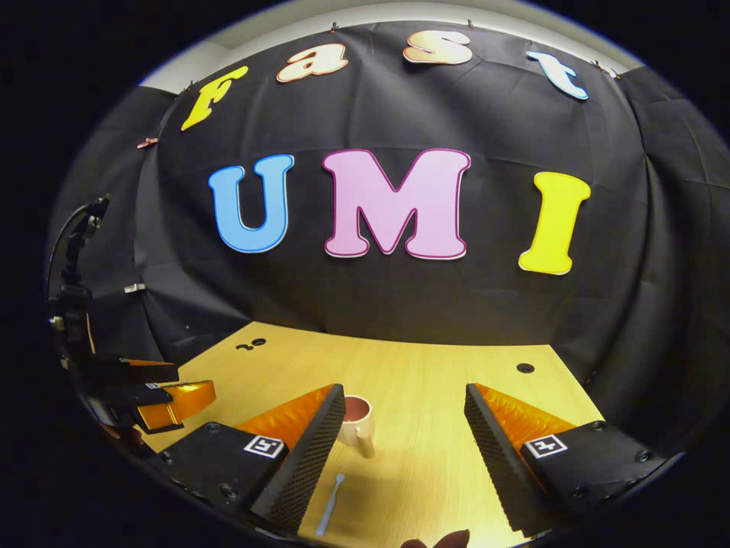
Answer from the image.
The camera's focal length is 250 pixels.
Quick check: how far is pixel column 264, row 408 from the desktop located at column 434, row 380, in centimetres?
40.1 centimetres.
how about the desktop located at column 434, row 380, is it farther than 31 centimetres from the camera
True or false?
True.
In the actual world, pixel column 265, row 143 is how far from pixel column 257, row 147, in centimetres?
3.1 centimetres.
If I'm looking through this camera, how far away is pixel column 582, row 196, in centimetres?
39.5 centimetres.
